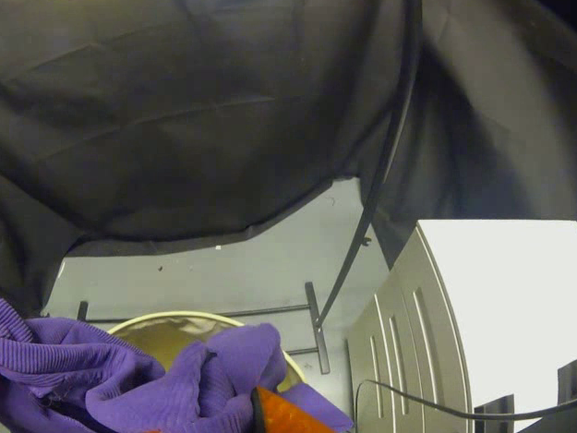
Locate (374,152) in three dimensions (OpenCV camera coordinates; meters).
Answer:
(0.360, -0.303, 1.169)

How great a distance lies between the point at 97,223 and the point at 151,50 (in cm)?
74.9

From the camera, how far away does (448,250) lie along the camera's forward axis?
1.320 ft

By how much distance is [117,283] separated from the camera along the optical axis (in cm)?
102.5

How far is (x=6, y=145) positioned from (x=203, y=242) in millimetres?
882

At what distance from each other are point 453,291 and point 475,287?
45mm

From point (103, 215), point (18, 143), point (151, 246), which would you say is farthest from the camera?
point (151, 246)

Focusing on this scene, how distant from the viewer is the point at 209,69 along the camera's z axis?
2.466ft

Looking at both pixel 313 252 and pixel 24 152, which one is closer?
pixel 24 152

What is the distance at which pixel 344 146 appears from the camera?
1124 mm

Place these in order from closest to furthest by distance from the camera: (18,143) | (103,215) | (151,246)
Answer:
(18,143) → (103,215) → (151,246)

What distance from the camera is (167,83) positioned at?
73.5 cm

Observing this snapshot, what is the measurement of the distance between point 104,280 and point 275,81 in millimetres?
1086

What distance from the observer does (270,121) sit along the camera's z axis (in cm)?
93.9

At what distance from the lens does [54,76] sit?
22.31 inches

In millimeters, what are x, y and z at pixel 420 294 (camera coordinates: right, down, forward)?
(217, 130, 428)

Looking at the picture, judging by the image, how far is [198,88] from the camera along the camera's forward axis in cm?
77.9

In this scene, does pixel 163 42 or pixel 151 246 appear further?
pixel 151 246

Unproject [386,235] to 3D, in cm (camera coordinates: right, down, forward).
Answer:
(41.8, 8.1, 120.8)

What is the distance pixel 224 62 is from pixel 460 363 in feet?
3.073

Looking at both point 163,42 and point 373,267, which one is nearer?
point 163,42

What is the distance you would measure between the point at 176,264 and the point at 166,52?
0.887 m

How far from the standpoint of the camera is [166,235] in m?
1.100
